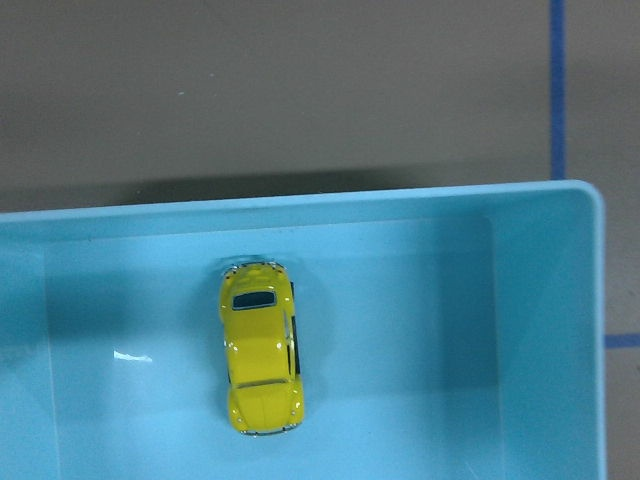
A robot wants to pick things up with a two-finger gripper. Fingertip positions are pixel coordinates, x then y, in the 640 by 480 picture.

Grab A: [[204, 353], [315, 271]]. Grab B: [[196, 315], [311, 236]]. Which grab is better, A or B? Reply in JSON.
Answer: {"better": "A", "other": "blocked"}

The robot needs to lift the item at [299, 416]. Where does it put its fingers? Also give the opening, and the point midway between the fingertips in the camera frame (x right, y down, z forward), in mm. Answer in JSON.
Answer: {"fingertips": [[213, 348], [316, 339]], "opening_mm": 64, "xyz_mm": [-34, 66, 288]}

